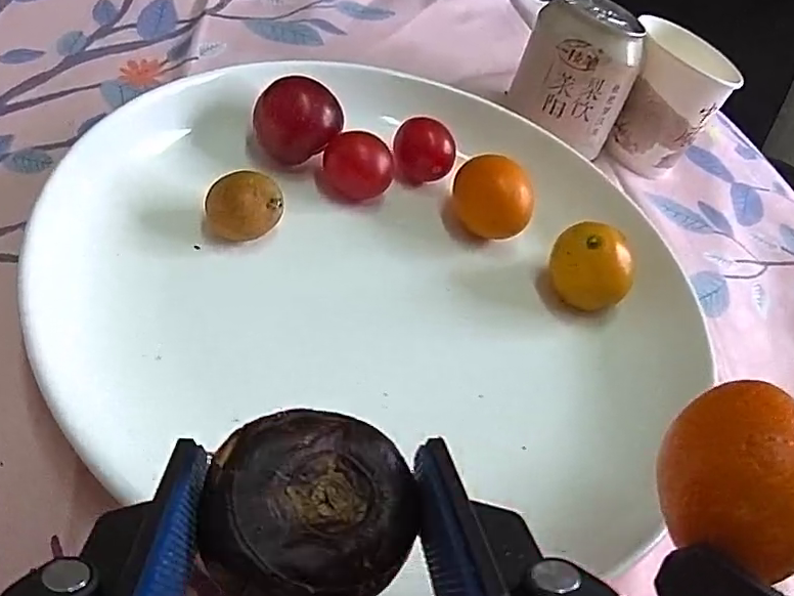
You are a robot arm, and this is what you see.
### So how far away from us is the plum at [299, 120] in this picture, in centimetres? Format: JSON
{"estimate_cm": 25.7}

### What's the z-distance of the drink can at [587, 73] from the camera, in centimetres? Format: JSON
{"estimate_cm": 29.3}

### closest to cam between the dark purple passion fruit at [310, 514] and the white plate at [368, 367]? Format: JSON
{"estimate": "dark purple passion fruit"}

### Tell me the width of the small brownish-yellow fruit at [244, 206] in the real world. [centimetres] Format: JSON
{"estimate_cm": 3.1}

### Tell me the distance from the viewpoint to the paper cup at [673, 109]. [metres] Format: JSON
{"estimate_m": 0.305}

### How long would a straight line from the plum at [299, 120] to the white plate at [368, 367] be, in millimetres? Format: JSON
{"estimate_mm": 109}

